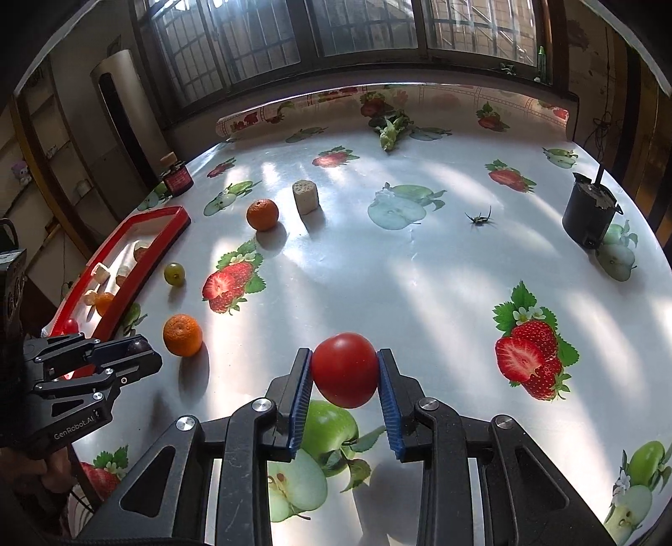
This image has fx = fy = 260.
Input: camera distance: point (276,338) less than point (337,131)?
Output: yes
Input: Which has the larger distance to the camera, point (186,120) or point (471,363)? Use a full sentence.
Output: Comparing point (471,363) and point (186,120), the more distant object is point (186,120).
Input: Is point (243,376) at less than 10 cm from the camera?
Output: no
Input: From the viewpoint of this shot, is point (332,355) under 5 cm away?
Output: no
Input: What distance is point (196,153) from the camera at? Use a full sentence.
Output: From the look of it, point (196,153) is 162.7 cm from the camera.
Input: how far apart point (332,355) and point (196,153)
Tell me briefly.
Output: Point (332,355) and point (196,153) sit about 222.9 cm from each other.
